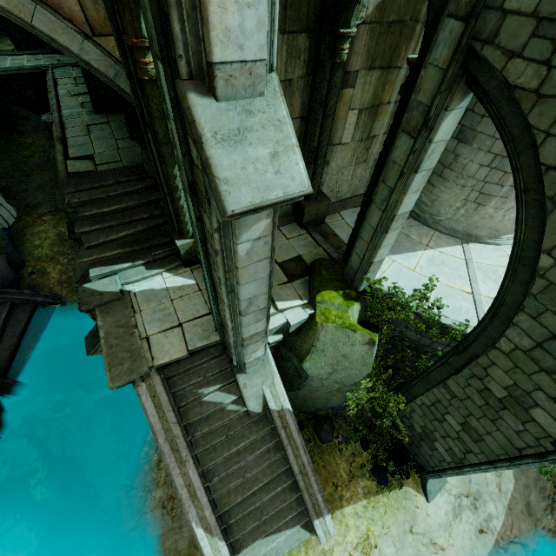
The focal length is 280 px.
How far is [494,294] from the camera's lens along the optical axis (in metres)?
8.43

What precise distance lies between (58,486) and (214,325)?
835cm

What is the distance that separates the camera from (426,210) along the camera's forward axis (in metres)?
10.2

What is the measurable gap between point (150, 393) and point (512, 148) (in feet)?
25.8

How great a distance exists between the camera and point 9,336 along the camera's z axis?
1144cm

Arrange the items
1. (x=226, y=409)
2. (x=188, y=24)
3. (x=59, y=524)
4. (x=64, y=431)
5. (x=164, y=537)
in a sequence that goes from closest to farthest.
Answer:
(x=188, y=24)
(x=226, y=409)
(x=164, y=537)
(x=59, y=524)
(x=64, y=431)

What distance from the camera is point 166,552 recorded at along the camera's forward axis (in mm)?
7961

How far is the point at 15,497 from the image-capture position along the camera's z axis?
355 inches

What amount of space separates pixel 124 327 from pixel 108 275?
68.3 inches

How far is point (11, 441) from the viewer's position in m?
9.95

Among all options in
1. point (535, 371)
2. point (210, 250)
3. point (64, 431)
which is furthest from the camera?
point (64, 431)

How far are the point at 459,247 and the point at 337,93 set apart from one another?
6618 millimetres

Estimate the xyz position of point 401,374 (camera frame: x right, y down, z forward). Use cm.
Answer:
(385, 301, 864)

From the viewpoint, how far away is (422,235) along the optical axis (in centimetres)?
990

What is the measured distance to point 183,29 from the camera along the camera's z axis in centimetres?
207

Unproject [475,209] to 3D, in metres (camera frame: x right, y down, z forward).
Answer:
(6.59, -2.27, 9.27)

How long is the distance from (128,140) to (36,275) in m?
8.01

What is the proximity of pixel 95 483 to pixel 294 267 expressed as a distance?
9.72 metres

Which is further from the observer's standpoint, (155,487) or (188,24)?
(155,487)

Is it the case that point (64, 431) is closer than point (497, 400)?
No

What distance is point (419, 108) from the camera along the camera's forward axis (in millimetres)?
4590

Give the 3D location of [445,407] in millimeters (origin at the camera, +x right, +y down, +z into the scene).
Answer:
(3898, 3028, 6480)

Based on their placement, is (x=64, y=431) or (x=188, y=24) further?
(x=64, y=431)
